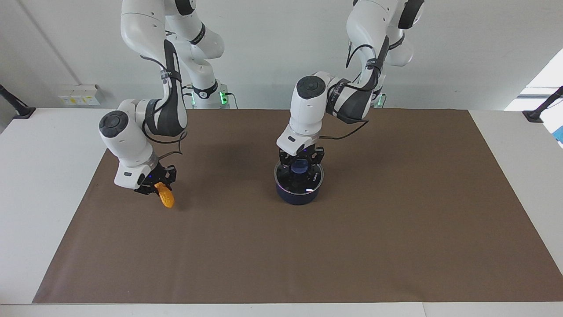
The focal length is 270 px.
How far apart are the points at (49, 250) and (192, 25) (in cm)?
89.1
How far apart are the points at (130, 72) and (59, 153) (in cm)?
93.0
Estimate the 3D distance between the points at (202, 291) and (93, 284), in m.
0.324
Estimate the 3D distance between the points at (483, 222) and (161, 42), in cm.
115.8
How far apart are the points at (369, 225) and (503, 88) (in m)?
1.832
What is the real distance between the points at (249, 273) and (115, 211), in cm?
52.2
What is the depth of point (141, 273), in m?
0.820
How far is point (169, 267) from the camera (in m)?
0.831
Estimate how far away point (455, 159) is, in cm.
108.7
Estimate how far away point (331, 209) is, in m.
0.955
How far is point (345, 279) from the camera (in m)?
0.817
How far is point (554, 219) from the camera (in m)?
0.950
